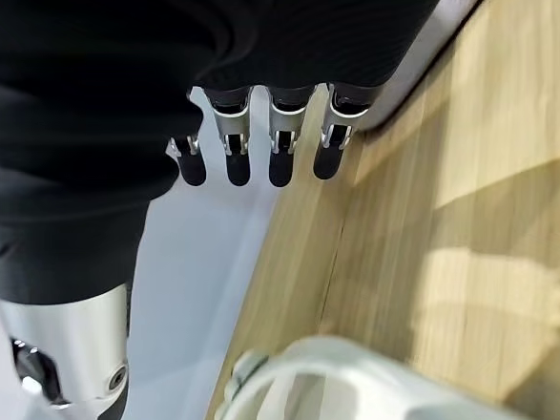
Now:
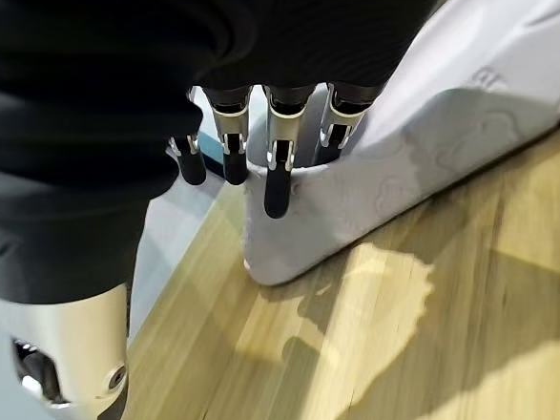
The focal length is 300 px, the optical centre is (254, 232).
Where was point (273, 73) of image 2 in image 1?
on the gripper
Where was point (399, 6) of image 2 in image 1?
on the gripper
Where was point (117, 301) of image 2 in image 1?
on the gripper
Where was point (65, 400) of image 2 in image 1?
on the gripper
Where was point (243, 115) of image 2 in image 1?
on the gripper
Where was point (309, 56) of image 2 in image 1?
on the gripper
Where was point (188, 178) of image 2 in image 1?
on the gripper
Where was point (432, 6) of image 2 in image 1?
on the gripper
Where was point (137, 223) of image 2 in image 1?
on the gripper
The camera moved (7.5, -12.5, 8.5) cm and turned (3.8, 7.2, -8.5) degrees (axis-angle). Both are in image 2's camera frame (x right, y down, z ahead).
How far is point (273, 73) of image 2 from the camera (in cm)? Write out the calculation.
Match in image 1: it moves with the camera, so can't triangulate
Depth ≈ 7.8 cm
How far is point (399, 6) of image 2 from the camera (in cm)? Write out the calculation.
Match in image 1: it moves with the camera, so can't triangulate
Depth ≈ 6.2 cm
